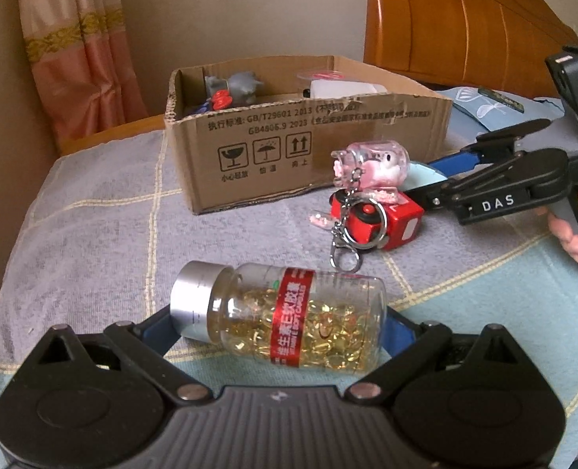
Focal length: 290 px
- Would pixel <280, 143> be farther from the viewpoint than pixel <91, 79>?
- no
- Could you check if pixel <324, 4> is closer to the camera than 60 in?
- yes
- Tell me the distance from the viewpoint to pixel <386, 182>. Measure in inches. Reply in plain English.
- Pixel <386, 182> sits 7.3 in from the camera.
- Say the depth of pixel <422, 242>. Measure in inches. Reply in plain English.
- The distance from the camera to pixel <422, 242> is 8.0 in.
